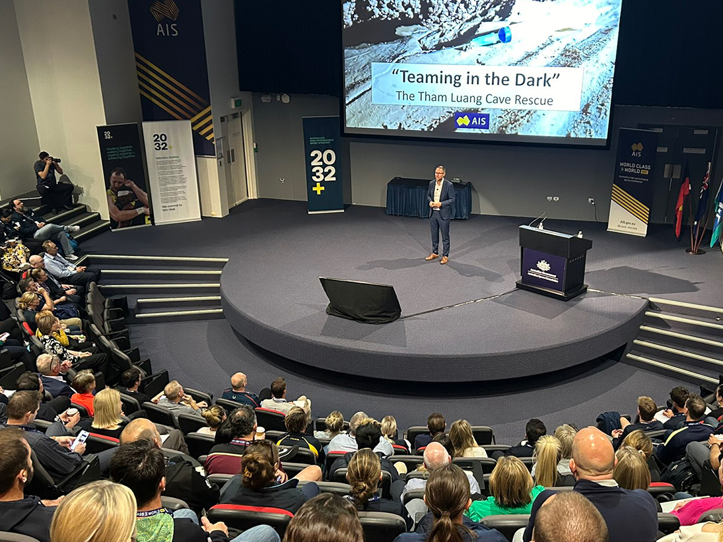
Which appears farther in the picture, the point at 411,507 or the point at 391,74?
the point at 391,74

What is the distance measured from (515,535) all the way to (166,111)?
1177 centimetres

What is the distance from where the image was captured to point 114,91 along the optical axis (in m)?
13.0

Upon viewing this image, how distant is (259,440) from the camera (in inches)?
162

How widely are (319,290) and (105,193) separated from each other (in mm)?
5649

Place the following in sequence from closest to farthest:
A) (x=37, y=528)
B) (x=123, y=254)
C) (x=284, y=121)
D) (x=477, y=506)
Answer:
(x=37, y=528) → (x=477, y=506) → (x=123, y=254) → (x=284, y=121)

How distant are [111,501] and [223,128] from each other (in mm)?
12065

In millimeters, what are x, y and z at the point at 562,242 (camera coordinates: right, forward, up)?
(2688, 8740, 378)

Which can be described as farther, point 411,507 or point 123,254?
point 123,254

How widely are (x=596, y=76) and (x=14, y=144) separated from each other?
1046 cm

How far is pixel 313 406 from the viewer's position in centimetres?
806

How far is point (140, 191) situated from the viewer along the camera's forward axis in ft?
42.9

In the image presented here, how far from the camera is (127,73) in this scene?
13.2 metres

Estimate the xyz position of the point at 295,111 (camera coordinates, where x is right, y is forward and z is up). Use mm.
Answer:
(-1367, 14126, 3337)

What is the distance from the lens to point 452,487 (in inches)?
115

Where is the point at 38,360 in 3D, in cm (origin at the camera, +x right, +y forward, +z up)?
(-302, 659, -84)

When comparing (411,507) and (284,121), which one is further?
(284,121)

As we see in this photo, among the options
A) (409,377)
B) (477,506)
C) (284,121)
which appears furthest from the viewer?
(284,121)

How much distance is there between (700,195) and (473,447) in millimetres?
7856

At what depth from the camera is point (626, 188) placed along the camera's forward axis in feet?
38.2

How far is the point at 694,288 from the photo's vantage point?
31.3ft

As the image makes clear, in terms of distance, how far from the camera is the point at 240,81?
13.8m

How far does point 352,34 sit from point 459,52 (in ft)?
6.99
